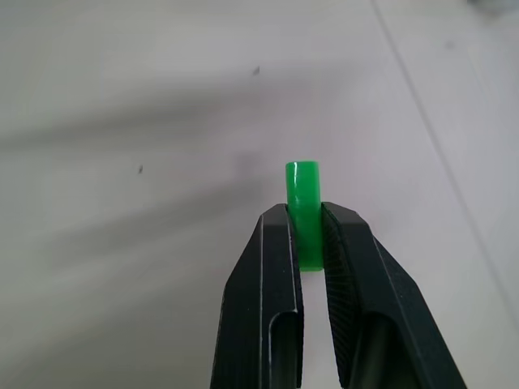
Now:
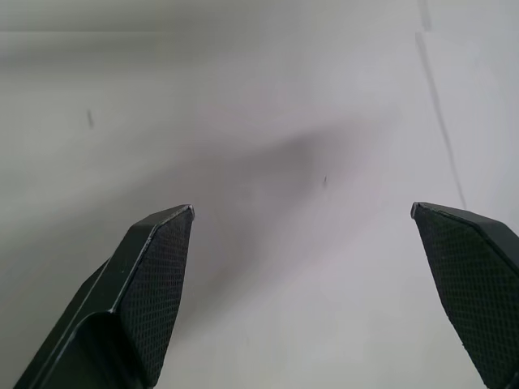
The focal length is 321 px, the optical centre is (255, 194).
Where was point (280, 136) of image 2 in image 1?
hidden
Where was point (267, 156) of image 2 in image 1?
hidden
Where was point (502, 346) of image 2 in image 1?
on the gripper
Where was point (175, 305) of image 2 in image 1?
on the gripper
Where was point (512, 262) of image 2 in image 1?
on the gripper
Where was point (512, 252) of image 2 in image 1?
on the gripper
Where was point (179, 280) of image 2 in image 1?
on the gripper
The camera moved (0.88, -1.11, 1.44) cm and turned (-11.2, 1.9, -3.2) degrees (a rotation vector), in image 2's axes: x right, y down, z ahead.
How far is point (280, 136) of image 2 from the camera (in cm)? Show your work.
Same point in image 1: hidden, so can't triangulate
Depth by eye: about 16.2 cm
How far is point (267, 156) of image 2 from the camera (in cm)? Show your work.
Same point in image 1: hidden, so can't triangulate
Depth by eye: about 15.9 cm
